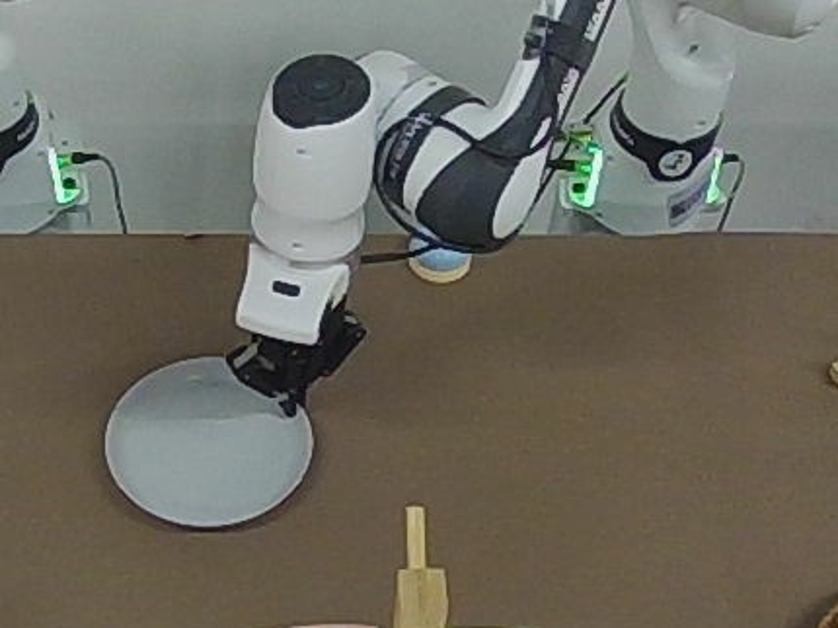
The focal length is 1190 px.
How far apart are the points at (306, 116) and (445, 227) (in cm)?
13.3
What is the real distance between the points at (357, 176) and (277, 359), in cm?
21.8
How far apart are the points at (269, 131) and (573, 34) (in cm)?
22.4
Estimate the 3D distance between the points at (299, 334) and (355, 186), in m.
0.119
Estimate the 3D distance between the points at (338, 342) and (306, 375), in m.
0.041
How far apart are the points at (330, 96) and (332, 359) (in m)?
0.297
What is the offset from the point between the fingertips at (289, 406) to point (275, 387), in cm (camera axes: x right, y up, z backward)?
-1.0, 1.5, 5.0
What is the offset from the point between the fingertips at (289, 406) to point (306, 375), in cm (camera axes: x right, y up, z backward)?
1.8, 2.6, 4.9
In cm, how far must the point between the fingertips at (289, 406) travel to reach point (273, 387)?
6.4
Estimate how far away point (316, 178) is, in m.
0.840
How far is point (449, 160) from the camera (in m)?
0.858
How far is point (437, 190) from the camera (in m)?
0.864
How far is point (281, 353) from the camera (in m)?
1.024
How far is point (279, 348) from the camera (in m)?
1.016
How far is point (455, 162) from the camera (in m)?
0.856
